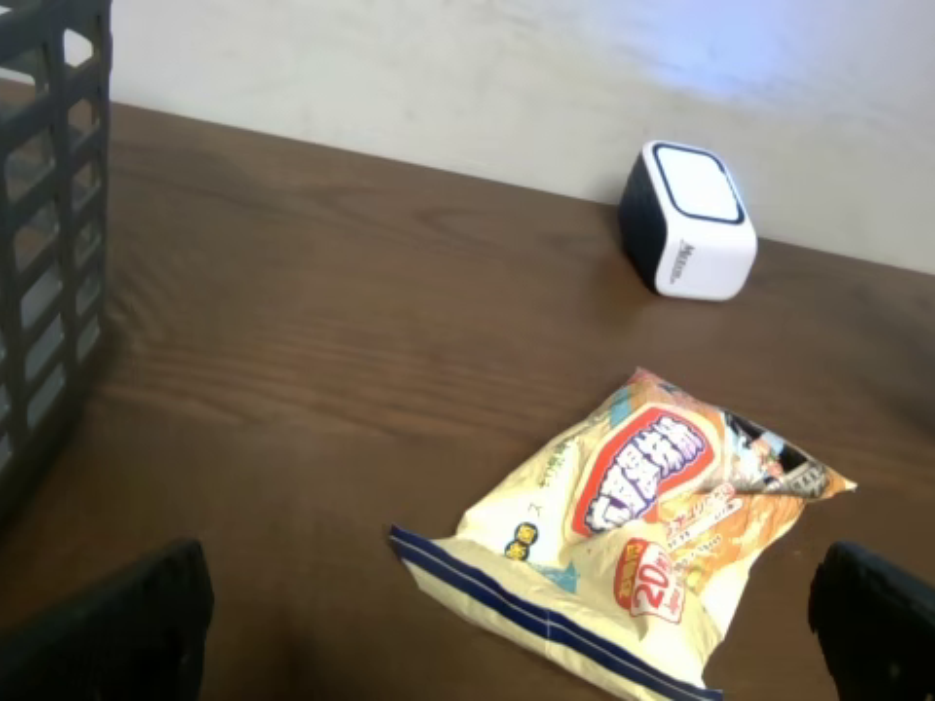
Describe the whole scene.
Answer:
A crumpled cream and orange packet with colourful print lies on a dark brown wooden surface. Behind it, near a pale wall, is a small white and black box-shaped device, and part of a dark plastic basket shows at the left. Dark gripper fingers are visible at the lower corners.
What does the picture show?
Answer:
A printed packet and a small white and black device sit on a brown wooden surface beside a dark basket.
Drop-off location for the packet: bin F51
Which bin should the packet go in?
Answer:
Bin F51
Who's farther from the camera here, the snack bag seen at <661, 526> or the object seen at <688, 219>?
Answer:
The object seen at <688, 219> is farther.
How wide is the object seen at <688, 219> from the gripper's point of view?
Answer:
Somewhere near 4.4 inches.
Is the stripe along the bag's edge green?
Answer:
No, it's dark blue.
